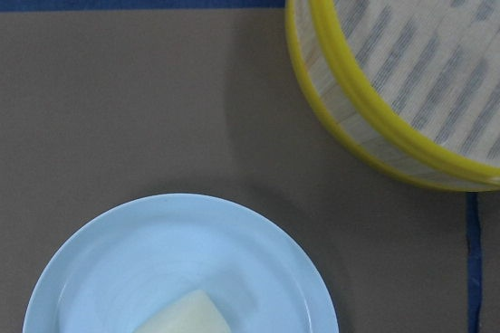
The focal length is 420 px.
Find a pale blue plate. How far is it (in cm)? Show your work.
Location: (154, 249)
Edges: (26, 313), (334, 313)
Size in pixels = 334 - 26 = 308 px
Physical size ≈ 17.5 cm
Distance from the camera = focal length · physical size / size in pixels = 420 · 17.5 / 308 = 23.9 cm
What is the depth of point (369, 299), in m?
0.26
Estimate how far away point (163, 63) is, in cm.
25.9
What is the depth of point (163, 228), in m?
0.25
